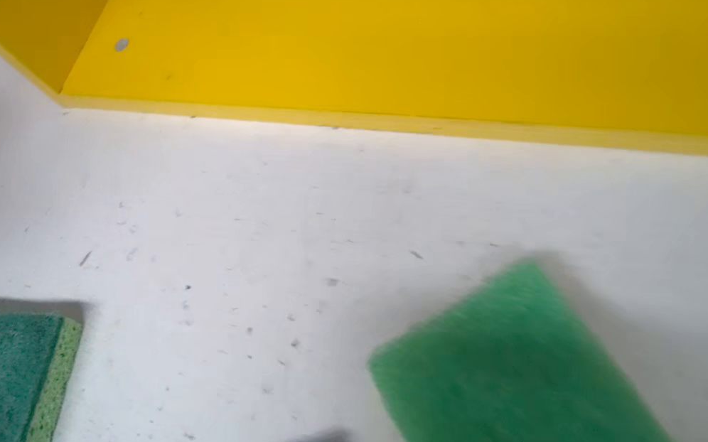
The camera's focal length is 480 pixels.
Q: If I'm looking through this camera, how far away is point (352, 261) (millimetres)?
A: 205 mm
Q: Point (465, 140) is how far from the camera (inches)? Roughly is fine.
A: 8 in
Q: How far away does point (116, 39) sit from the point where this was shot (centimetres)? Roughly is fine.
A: 29 cm
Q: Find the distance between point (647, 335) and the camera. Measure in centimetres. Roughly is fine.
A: 17 cm
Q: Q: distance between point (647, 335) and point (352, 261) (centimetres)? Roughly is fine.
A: 11 cm
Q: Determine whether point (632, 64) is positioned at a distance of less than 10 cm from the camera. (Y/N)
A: N
